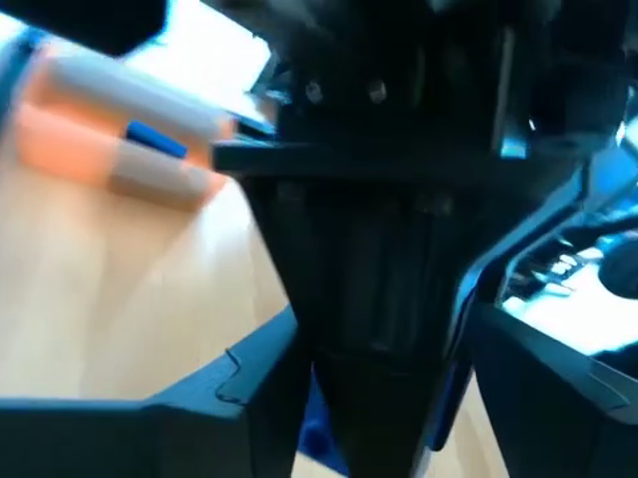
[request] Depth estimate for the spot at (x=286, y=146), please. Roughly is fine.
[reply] About 78 mm
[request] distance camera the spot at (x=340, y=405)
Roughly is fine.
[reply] About 91 mm
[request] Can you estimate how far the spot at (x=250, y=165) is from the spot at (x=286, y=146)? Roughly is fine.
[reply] About 8 mm
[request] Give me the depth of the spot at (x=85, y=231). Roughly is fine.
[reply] About 423 mm
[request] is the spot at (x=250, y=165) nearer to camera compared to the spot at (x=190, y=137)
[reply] Yes
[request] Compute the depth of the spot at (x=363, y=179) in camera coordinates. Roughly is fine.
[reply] About 74 mm
